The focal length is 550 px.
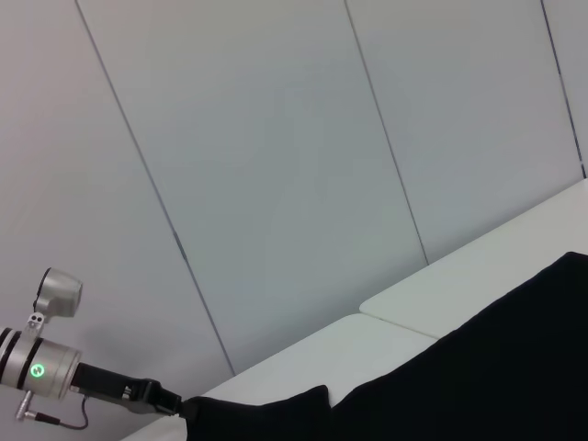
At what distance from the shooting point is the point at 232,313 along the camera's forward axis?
0.876m

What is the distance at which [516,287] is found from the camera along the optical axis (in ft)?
2.484

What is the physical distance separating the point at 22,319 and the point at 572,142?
1000mm

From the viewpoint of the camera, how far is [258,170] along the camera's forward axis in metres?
0.862

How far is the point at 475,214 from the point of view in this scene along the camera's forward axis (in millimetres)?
1021

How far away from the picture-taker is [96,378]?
0.596 m

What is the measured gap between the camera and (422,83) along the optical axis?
94.5cm

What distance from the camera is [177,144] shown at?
2.672 ft

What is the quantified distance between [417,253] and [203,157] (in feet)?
1.355

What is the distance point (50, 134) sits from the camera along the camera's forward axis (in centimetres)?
75.4

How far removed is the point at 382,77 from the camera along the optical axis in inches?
36.12

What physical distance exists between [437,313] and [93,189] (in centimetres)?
50.7

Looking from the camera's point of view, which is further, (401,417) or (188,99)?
(188,99)

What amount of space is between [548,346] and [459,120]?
1.639 feet

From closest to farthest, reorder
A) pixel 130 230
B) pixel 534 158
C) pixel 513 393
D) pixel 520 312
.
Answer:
1. pixel 513 393
2. pixel 520 312
3. pixel 130 230
4. pixel 534 158

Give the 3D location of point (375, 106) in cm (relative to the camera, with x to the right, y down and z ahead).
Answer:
(12.5, -19.3, 91.9)

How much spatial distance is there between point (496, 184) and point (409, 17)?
0.340 m

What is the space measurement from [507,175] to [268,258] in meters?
0.482

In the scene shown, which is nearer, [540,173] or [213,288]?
[213,288]

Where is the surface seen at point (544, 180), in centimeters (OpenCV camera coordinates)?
(46.8, -8.1, 107.1)

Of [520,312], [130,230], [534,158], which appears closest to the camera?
[520,312]

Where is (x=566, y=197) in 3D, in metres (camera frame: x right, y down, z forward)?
(0.490, -0.046, 1.031)
